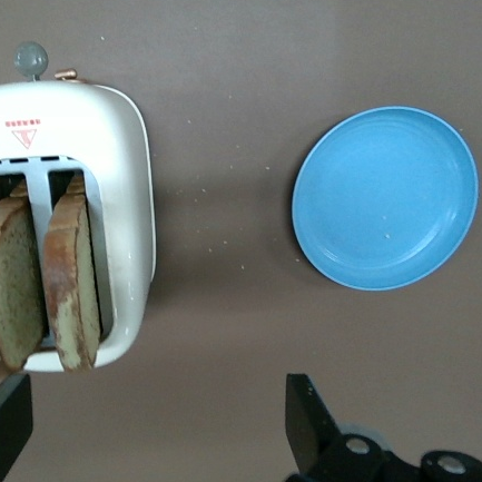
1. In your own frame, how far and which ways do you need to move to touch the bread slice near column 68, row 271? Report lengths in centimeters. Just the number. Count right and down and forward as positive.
(-5.7, -2.6, 8.4)
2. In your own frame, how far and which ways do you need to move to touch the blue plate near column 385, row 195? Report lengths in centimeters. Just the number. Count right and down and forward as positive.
(22.6, -6.2, 31.1)
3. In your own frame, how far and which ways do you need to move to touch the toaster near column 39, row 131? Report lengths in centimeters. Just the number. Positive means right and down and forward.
(-9.1, -11.1, 14.1)
